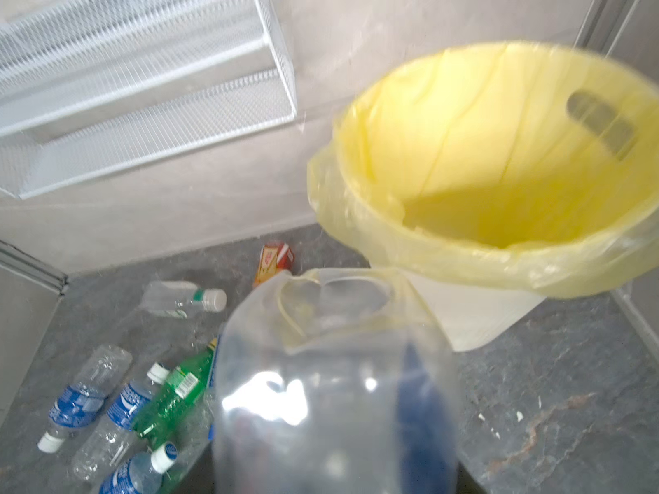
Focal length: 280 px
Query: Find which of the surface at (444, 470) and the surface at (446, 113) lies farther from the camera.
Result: the surface at (446, 113)
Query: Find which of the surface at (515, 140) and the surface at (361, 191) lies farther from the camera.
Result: the surface at (515, 140)
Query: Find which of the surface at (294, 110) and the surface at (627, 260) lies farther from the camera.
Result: the surface at (294, 110)
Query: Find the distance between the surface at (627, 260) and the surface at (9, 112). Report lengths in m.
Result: 0.612 metres
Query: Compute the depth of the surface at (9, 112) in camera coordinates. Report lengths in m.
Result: 0.331 metres
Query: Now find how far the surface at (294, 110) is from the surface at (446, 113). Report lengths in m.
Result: 0.200 metres
